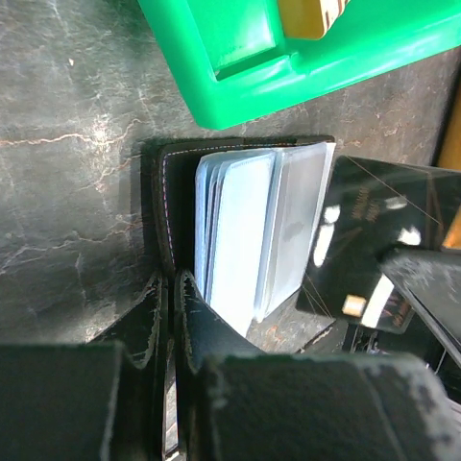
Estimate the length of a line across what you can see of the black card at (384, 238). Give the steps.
Actual size ≈ 8.1 cm
Opposite edges: (361, 323), (405, 165)
Apparent size = sqrt((405 - 361)^2 + (323 - 165)^2) = 164 px
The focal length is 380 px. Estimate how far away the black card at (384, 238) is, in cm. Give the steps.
Depth = focal length * actual size / apparent size = 380 * 8.1 / 164 = 18.8 cm
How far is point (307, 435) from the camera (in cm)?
2.9
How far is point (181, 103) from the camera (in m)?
0.136
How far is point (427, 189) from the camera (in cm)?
16.6
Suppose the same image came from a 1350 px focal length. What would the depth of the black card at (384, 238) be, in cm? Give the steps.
Depth = focal length * actual size / apparent size = 1350 * 8.1 / 164 = 66.7 cm
